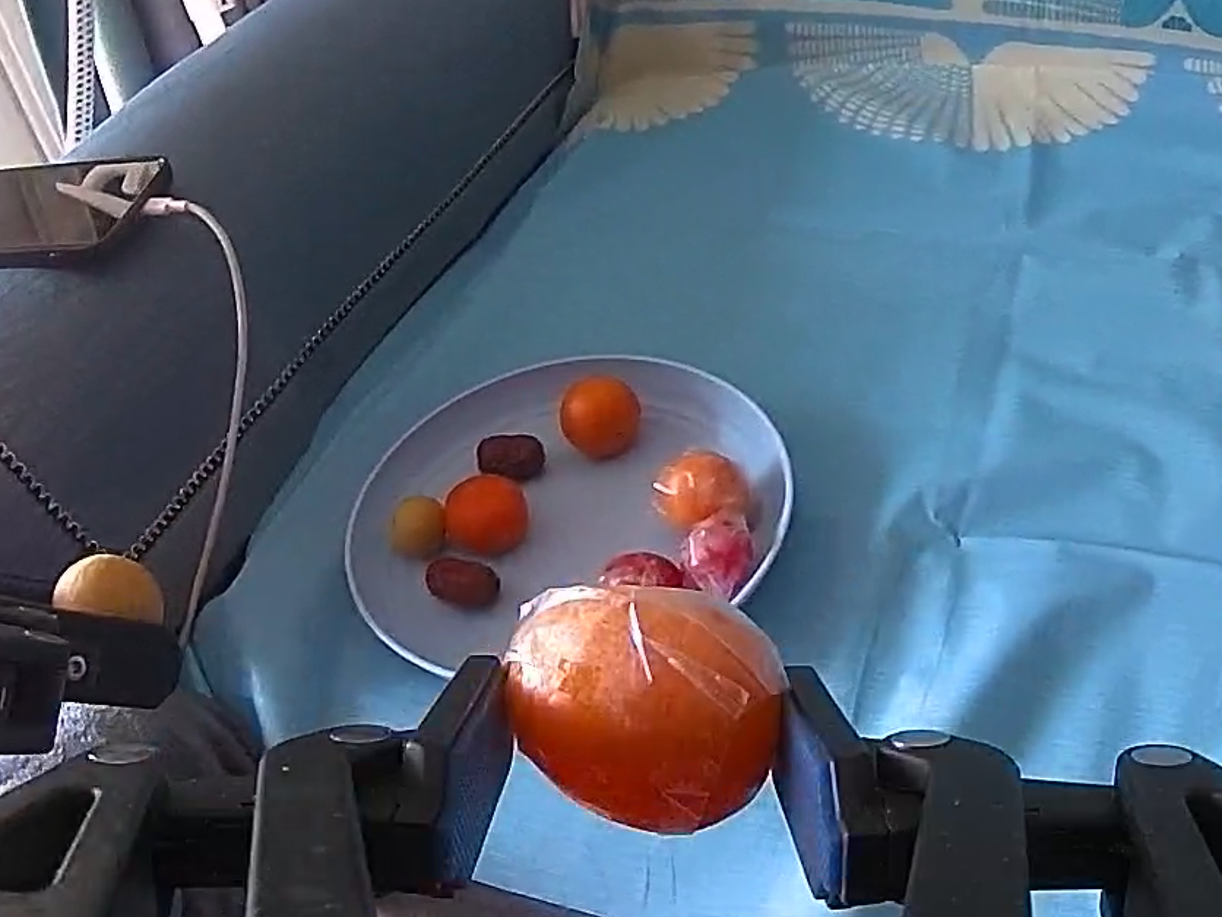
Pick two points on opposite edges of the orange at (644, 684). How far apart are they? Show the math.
True span ≈ 3.0 cm
Edges: (636, 826), (650, 588)
Apparent span = sqrt((650 - 636)^2 + (826 - 588)^2) = 238 px
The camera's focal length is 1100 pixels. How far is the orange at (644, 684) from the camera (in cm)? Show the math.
Distance from the camera = focal length * true span / apparent span = 1100 * 3.0 / 238 = 13.9 cm
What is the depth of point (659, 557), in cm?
44.7
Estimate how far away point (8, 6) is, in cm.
103.8
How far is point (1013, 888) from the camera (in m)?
0.071
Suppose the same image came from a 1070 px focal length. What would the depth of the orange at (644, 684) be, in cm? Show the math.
Distance from the camera = focal length * true span / apparent span = 1070 * 3.0 / 238 = 13.5 cm
